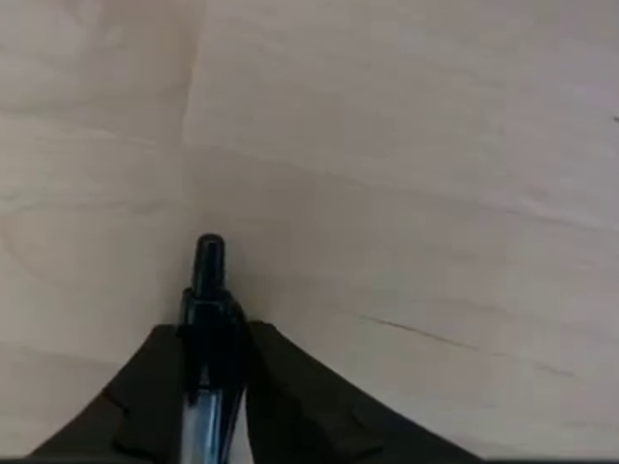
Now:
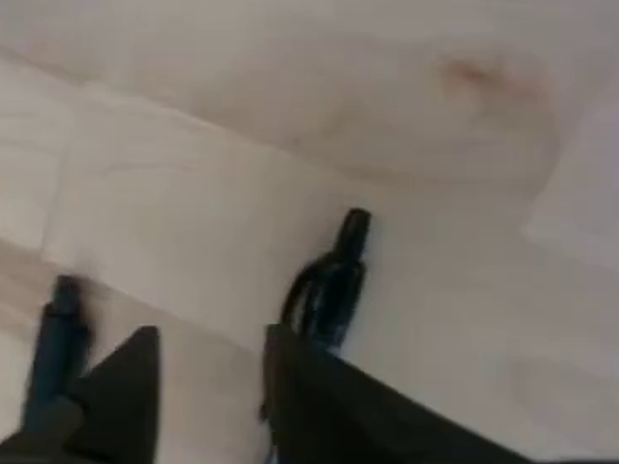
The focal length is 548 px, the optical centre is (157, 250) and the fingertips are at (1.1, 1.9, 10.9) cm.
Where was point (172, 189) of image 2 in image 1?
out of view
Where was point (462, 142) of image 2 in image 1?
[99, 55]
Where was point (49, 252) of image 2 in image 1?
out of view
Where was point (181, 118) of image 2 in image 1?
out of view
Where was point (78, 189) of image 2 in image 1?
out of view
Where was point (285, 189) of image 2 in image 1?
out of view
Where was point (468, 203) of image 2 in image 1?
[124, 123]
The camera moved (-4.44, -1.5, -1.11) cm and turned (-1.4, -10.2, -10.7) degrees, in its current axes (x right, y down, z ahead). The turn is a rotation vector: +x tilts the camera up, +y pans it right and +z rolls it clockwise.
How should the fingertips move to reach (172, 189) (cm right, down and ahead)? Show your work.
Match in image 1: out of view, so can't triangulate
Depth ≈ 12.2 cm
Right of the camera = (x − centre x) × depth / focal length = (172 − 157) × 12.2 / 548 = 0.3 cm
Down from the camera = (y − centre y) × depth / focal length = (189 − 250) × 12.2 / 548 = -1.4 cm
Offset = (right, down, depth) − fingertips = (0.3, -1.4, 12.2) − (1.1, 1.9, 10.9) = (-0.8, -3.3, 1.3) cm
Is that point where the fingertips would close? no
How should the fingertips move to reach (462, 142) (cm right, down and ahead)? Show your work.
Match in image 1: (99, 55)
Lens distortion: small
With the camera's turn undone = (99, 55) rotated by (1.4, 10.2, 10.7) degrees = (235, 41)
Shift in x = 235 − 462 = -227 px
Pixels from centre = 235 − 157 = 78 px
Depth = (focal length × move right − pixels from centre × move ahead) / shift = (548 × (-4.44) − 78 × (-1.11)) / (-227) = (-2433.12 − (-86.58)) / (-227) = -2346.54 / (-227) = 10.3 cm
Right of the camera = (x − centre x) × depth / focal length = (462 − 157) × 10.3 / 548 = 5.7 cm
Down from the camera = (y − centre y) × depth / focal length = (142 − 250) × 10.3 / 548 = -2.0 cm
Offset = (right, down, depth) − fingertips = (5.7, -2.0, 10.3) − (1.1, 1.9, 10.9) = (4.6, -3.9, -0.6) cm
Is that point where the fingertips would close? no
